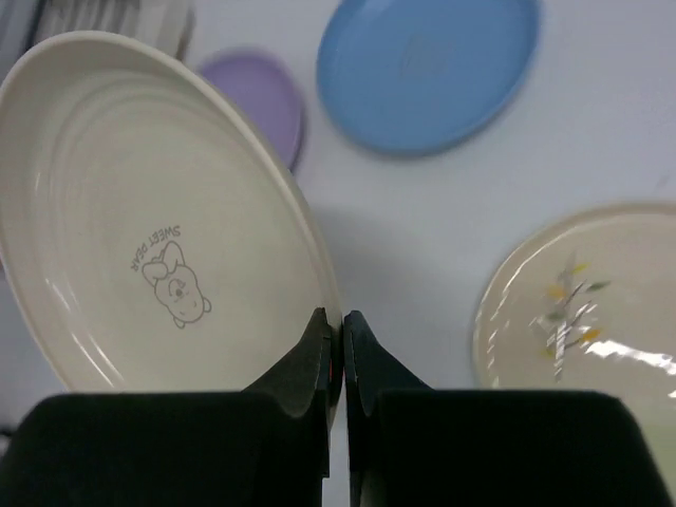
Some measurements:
Query: please estimate depth for the cream plate @ column 160, row 222
Result: Its depth is about 18.0cm.
Query: the depth at point column 615, row 269?
Result: Around 29.0cm.
Query: Which lies at a shorter distance from the camera: point column 326, row 70 or point column 19, row 343?
Result: point column 326, row 70
Query: From where this photo was taken, how far away is point column 255, row 108?
Result: Depth: 46.2cm.
Query: How far back from the lens is point column 468, row 326?
Result: Around 33.0cm.
Query: how far the cream plate @ column 160, row 222 from point column 19, row 343
Result: roughly 56.3cm
Query: Which is nearest the camera out of point column 508, row 320 and point column 426, row 115?
Result: Point column 508, row 320 is closest.
